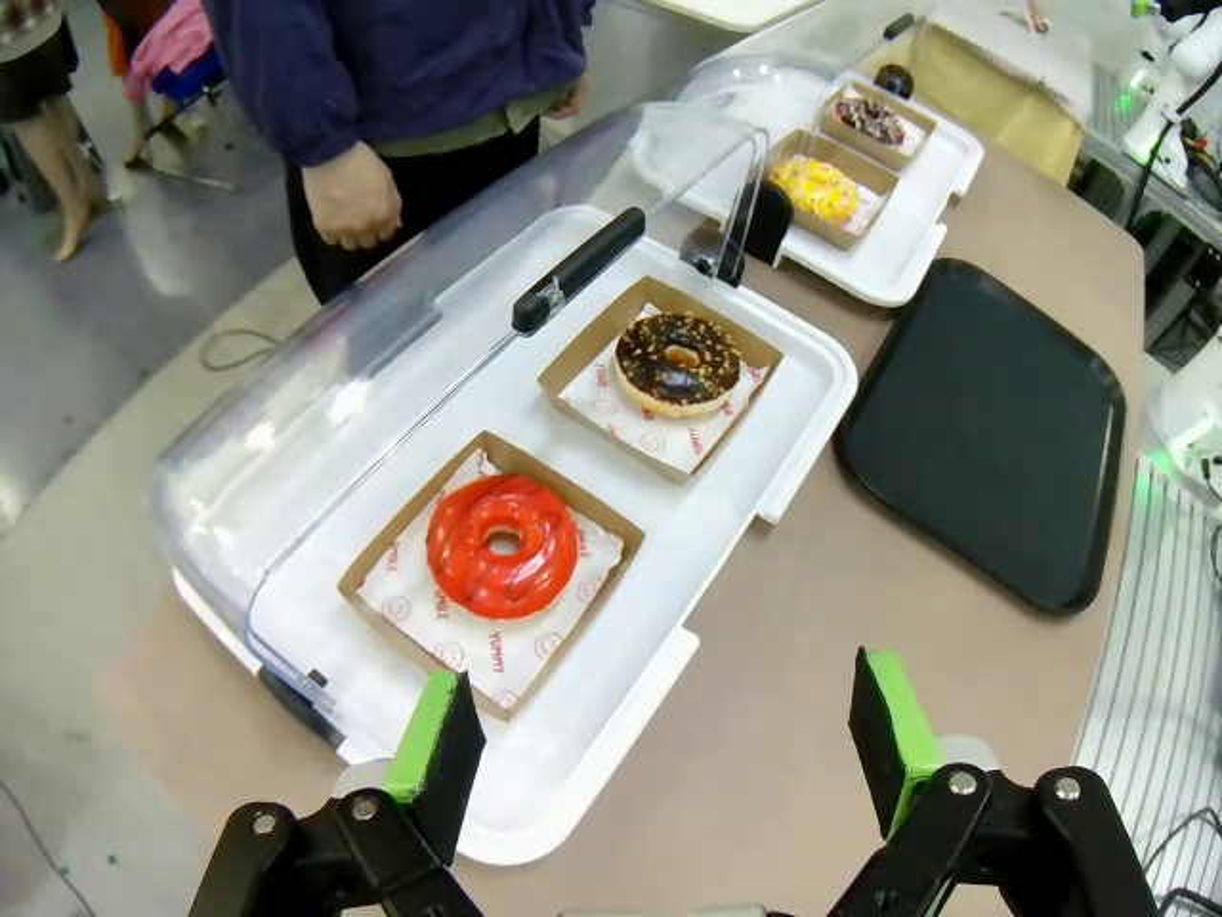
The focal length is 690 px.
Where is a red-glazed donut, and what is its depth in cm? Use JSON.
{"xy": [503, 587], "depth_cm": 39.2}
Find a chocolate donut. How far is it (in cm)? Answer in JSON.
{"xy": [676, 362], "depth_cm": 50.8}
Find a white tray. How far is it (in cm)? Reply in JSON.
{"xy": [548, 759], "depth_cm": 37.0}
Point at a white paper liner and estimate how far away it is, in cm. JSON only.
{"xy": [503, 654], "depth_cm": 40.4}
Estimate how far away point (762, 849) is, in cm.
36.3
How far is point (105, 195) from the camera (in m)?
1.89
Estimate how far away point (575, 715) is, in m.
0.39
